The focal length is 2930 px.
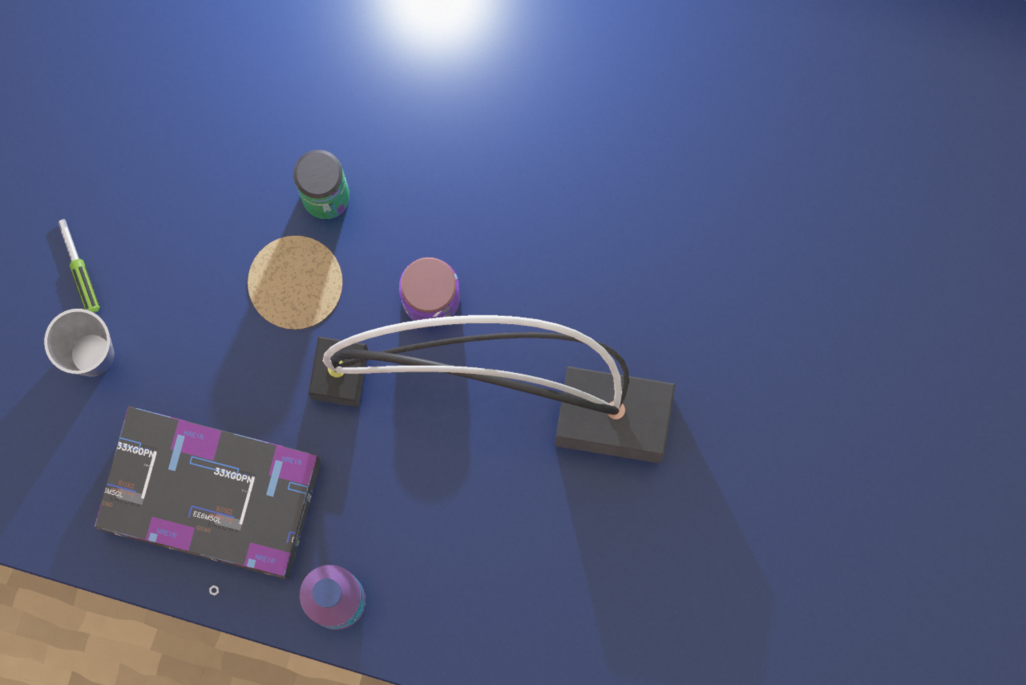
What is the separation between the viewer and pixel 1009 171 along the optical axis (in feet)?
10.717

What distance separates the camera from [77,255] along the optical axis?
324.6cm

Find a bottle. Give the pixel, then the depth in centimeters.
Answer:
(332, 597), 303.9 centimeters

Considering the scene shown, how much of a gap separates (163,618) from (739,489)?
0.987 metres

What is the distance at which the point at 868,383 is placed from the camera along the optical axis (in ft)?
10.613

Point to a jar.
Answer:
(429,289)

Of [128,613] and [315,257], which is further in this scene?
[128,613]

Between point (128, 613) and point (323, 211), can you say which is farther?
point (128, 613)

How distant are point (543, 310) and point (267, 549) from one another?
40.6 centimetres

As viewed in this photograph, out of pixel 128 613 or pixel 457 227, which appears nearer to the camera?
pixel 457 227

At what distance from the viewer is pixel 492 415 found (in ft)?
10.601

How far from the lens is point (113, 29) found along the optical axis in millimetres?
3291

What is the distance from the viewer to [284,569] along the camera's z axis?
3.144 m

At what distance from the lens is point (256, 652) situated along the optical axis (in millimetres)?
3867

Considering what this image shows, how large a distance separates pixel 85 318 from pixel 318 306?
260mm

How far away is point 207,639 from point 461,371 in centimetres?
108.6

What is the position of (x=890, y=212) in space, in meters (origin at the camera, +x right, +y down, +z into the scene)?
(0.420, -0.145, 3.261)

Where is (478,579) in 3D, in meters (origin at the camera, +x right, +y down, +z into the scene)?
(-0.037, 0.259, 3.207)

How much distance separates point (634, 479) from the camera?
322.1cm
